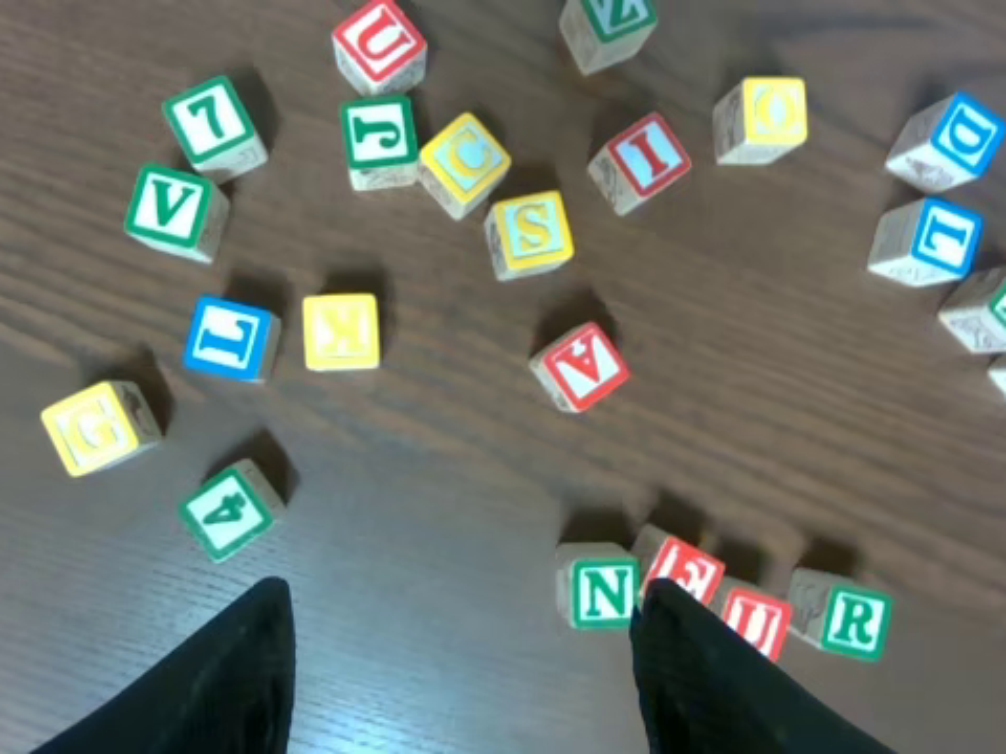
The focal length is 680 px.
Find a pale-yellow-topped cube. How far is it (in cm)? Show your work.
Location: (340, 315)
Endpoints: (342, 294), (342, 369)
Apparent size = 369 - 294 = 75 px
True size ≈ 3.1 cm
Depth = focal length · true size / apparent size = 680 · 3.1 / 75 = 28.1 cm
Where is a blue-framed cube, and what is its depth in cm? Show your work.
Location: (233, 327)
Endpoints: (191, 330), (275, 350)
Apparent size = √((275 - 191)² + (350 - 330)²) = 86 px
True size ≈ 3.4 cm
Depth = focal length · true size / apparent size = 680 · 3.4 / 86 = 26.9 cm
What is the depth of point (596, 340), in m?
0.294
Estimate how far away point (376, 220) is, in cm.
31.6
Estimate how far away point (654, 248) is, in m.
0.328
